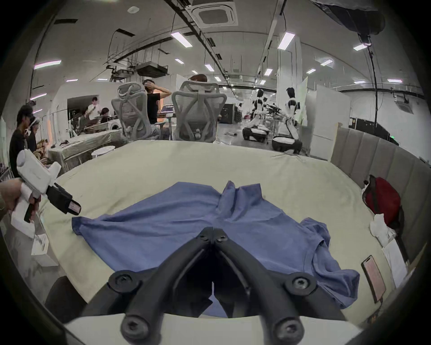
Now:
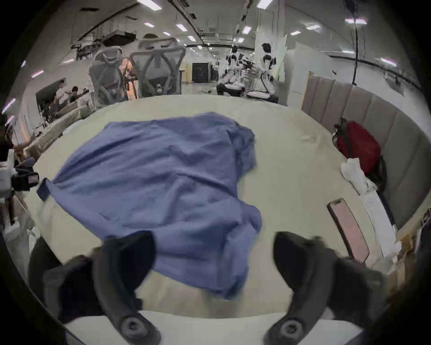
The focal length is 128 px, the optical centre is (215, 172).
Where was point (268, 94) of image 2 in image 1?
[293, 140]
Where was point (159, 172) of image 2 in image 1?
hidden
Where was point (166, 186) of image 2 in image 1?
hidden
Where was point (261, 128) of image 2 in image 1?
[310, 196]
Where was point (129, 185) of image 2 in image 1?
hidden
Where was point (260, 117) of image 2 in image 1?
[305, 181]
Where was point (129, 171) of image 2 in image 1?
hidden
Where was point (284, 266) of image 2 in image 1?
on the gripper
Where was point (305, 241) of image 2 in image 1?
on the gripper
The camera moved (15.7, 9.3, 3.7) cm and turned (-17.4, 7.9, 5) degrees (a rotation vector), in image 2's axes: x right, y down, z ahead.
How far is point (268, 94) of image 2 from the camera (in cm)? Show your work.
Same point in image 1: (293, 140)
Lens distortion: too large to triangulate
Depth ≈ 232.3 cm
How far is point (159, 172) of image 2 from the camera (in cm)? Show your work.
Same point in image 1: hidden, so can't triangulate
Depth ≈ 23.2 cm
